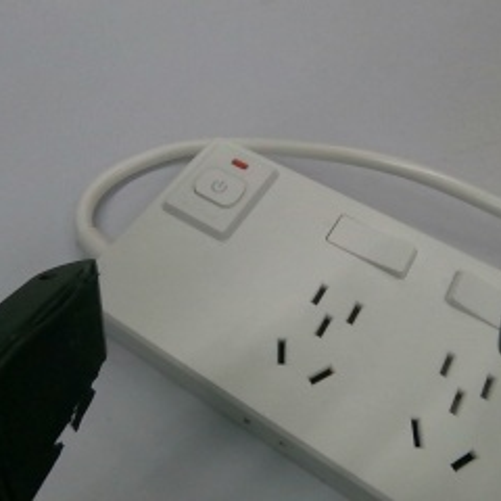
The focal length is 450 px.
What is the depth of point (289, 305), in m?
0.147
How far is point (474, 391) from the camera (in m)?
0.133
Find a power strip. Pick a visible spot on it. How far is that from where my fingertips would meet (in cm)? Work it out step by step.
Where the fingertips would meet: at (293, 280), depth ≈ 11.4 cm
Power strip: at (318, 318), depth ≈ 14.4 cm
Ahead = object depth − fingertip depth = 14.4 − 11.4 = 3.0 cm
Right of the fingertips ≈ 1.1 cm
Down from the fingertips ≈ 1.4 cm
Total distance = √(ahead² + right² + down²) = √(3.0² + 1.1² + 1.4²) = 3.5 cm
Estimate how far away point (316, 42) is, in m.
0.262
